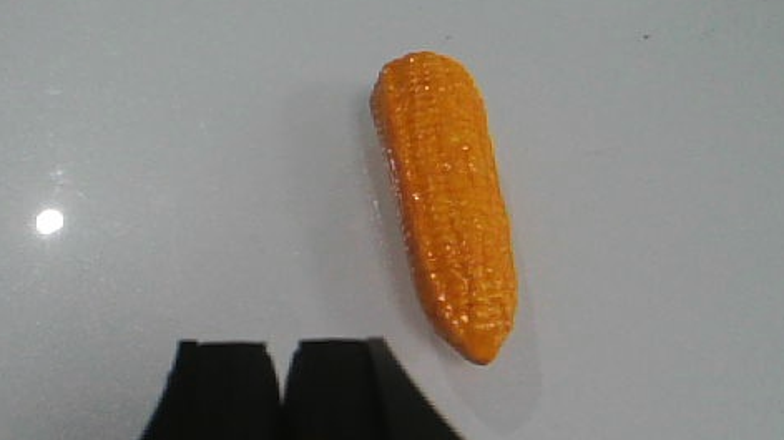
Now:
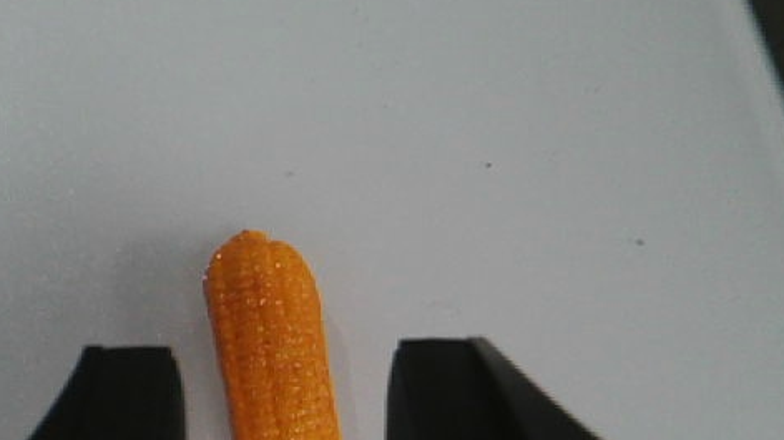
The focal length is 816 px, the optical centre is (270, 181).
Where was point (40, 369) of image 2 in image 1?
[211, 175]
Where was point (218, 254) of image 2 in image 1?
[387, 66]
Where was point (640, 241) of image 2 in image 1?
out of view
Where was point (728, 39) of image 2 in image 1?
out of view
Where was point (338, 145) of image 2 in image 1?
[493, 15]
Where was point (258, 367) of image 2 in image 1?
[428, 146]
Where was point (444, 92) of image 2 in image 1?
out of view
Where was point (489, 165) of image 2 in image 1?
[646, 37]
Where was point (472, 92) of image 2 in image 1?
out of view
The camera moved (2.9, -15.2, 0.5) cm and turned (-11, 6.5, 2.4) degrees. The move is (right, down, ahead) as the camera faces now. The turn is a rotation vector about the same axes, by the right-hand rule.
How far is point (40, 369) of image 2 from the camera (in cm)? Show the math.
In image 1: (211, 175)
Lens distortion: small
With the camera's turn undone = (211, 175) rotated by (11, -6.5, -2.4) degrees = (111, 19)
Shift in y = 19 - 369 = -350 px
Pixels from centre = 19 - 181 = -162 px
Depth = (focal length * move down - pixels from centre * move ahead) / shift = (816 * (-15.2) - (-162) * 0.5) / (-350) = (-12403.2 - (-81)) / (-350) = -12322.2 / (-350) = 35.2 cm
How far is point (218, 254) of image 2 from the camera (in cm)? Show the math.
In image 1: (387, 66)
Lens distortion: small
With the camera's turn undone = (387, 66) rotated by (11, -6.5, -2.4) degrees = (288, -102)
Shift in y = -102 - 254 = -356 px
Pixels from centre = -102 - 181 = -283 px
Depth = (focal length * move down - pixels from centre * move ahead) / shift = (816 * (-15.2) - (-283) * 0.5) / (-356) = (-12403.2 - (-141.5)) / (-356) = -12261.7 / (-356) = 34.4 cm
